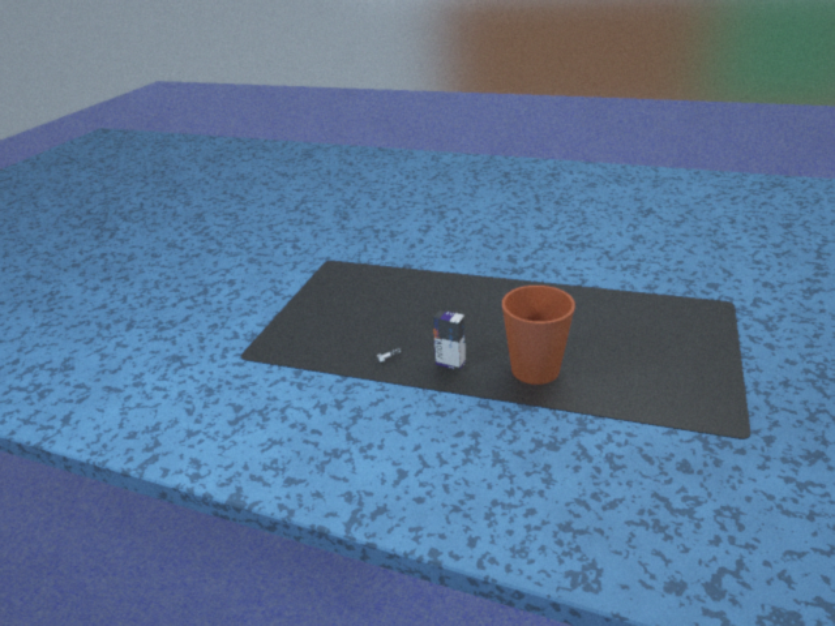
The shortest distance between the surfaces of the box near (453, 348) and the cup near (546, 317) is 1.8 inches.
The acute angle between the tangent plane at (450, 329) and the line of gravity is 1°.
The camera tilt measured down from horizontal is 32°.
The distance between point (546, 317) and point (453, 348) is 4.3 inches.
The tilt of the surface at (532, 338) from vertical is 8°.
